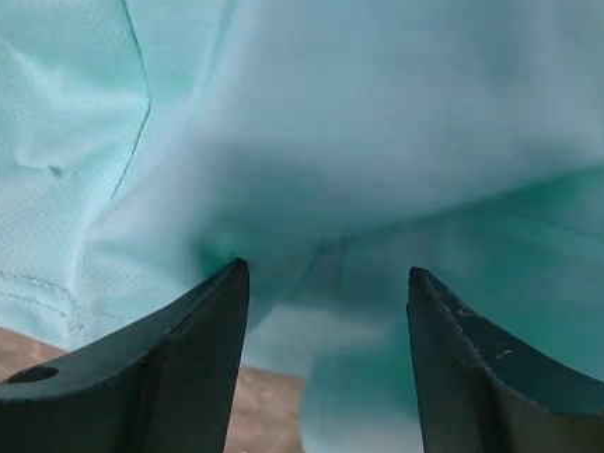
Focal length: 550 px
Query: I want to know how far point (x=191, y=124) is from the camera.
Result: 13.8 cm
Query: Would point (x=324, y=111) be more than 20 cm from the camera in this shot? (Y/N)
Result: N
Query: Using depth, how far is point (x=131, y=128) from point (x=324, y=111)?
Result: 5.1 cm
